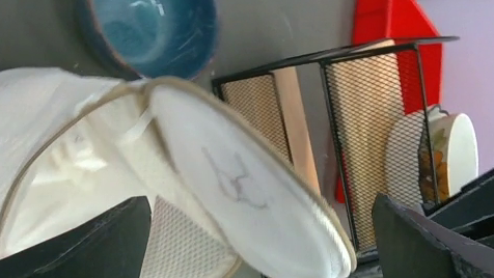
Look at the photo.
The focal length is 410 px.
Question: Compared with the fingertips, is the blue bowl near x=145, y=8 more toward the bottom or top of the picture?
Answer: top

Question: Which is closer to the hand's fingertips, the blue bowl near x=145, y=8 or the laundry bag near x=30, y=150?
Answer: laundry bag

